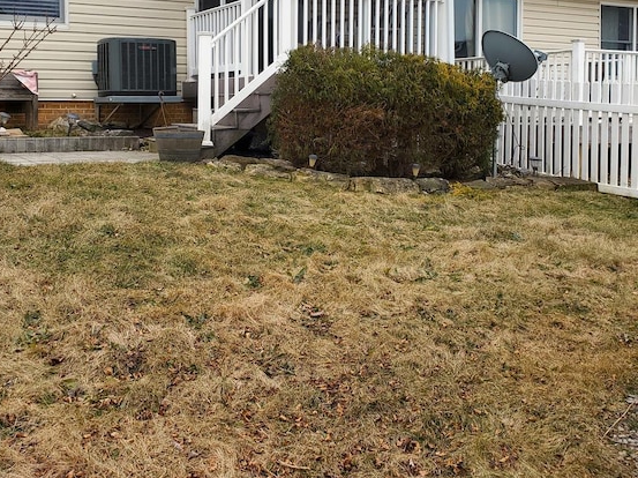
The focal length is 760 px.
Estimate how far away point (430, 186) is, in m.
7.594
